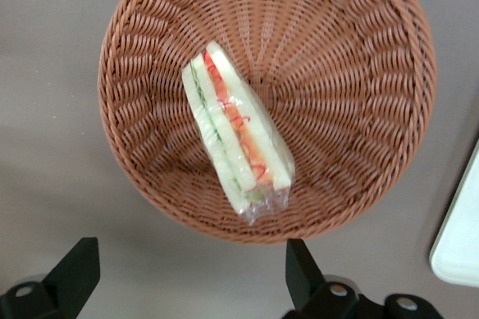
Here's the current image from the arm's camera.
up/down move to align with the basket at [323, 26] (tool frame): Up by 0.134m.
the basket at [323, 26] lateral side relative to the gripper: Right.
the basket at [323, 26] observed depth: 0.290m.
